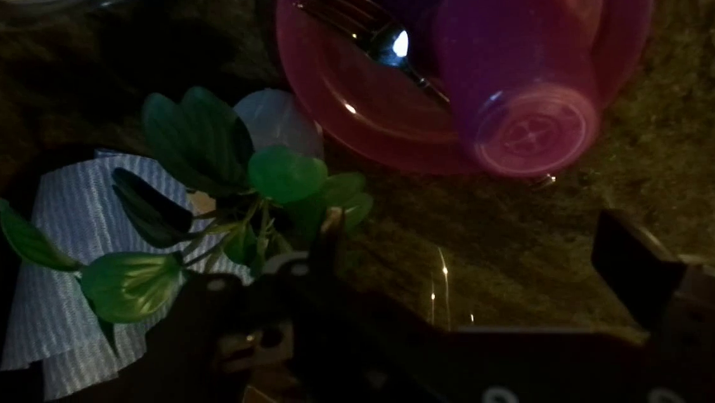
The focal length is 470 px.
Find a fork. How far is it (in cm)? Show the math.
Location: (330, 2)
Edge pixels: (369, 57), (395, 20)
Span in the image = √((395 − 369)² + (57 − 20)²) = 45 px
Physical span ≈ 2.4 cm
Distance = focal length × physical span / span in the image = 470 × 2.4 / 45 = 25.1 cm
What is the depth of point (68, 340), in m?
0.32
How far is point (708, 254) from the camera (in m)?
0.39
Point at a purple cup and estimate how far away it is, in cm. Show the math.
Location: (516, 67)
Edge pixels: (446, 89), (588, 50)
Span in the image = √((588 − 446)² + (89 − 50)²) = 147 px
Physical span ≈ 6.1 cm
Distance = focal length × physical span / span in the image = 470 × 6.1 / 147 = 19.5 cm
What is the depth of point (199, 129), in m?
0.22
